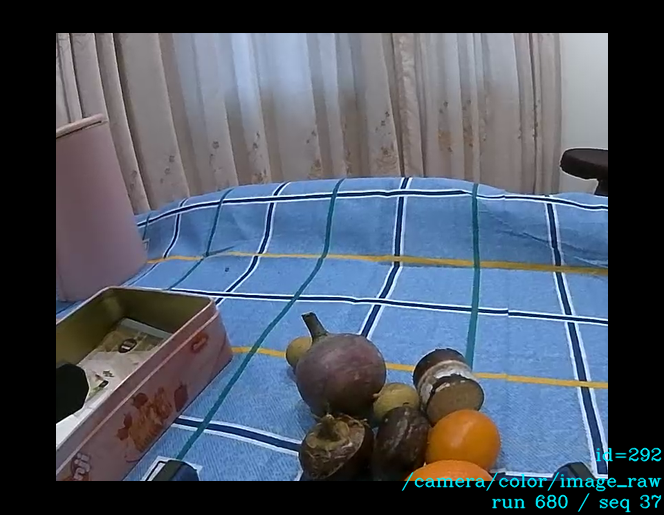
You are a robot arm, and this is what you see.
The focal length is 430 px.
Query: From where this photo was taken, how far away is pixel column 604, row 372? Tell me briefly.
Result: About 0.23 m.
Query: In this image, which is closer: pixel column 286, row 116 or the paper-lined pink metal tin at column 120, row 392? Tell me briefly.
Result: The paper-lined pink metal tin at column 120, row 392.
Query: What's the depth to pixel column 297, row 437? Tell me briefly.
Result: Looks like 0.22 m.
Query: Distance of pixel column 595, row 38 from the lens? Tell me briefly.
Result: Roughly 1.85 m.
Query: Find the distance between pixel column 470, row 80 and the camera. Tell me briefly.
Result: I'd estimate 1.72 m.
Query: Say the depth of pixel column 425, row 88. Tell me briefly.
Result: Its depth is about 1.56 m.
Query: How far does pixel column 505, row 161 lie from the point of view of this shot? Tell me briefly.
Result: 1.99 m from the camera.
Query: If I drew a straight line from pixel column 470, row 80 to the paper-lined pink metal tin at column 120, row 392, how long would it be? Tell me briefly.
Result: ~1.89 m
